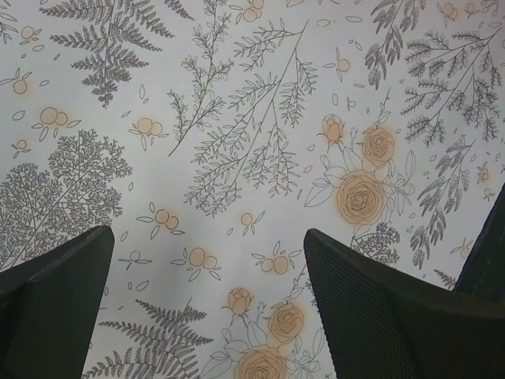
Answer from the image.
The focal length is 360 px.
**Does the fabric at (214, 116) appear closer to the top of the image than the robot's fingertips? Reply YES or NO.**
YES

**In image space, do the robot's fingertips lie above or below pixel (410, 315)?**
above

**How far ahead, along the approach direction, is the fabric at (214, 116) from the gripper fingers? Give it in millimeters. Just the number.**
112

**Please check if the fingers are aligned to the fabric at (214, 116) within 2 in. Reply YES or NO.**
YES

